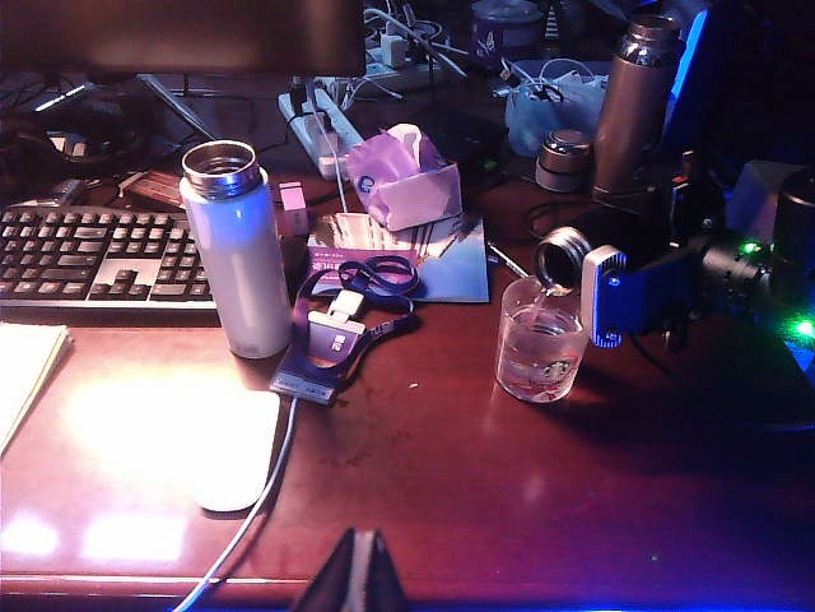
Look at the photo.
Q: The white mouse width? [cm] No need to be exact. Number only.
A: 7
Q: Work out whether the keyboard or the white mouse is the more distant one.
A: keyboard
